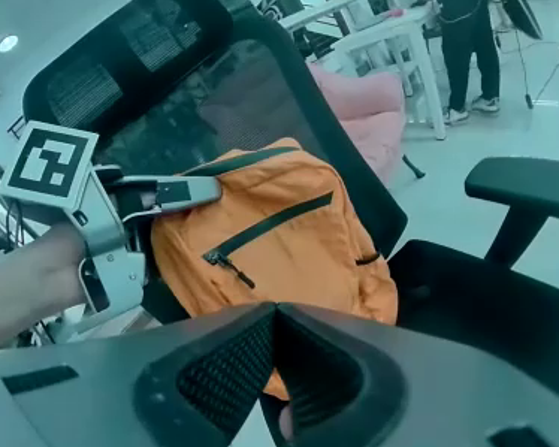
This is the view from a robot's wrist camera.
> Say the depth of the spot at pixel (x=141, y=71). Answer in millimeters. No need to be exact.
Its depth is about 270 millimetres.
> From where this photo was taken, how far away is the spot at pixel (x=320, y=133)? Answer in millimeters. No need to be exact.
It's roughly 372 millimetres from the lens.
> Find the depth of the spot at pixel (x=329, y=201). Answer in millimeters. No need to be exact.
I'd estimate 250 millimetres.
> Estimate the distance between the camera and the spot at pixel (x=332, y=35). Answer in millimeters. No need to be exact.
Maybe 4290 millimetres.
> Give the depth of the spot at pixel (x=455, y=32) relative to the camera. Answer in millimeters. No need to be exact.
Maybe 767 millimetres.
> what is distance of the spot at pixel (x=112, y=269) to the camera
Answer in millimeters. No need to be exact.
Roughly 154 millimetres.
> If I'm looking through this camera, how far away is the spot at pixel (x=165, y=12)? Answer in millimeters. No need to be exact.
I'd estimate 235 millimetres.
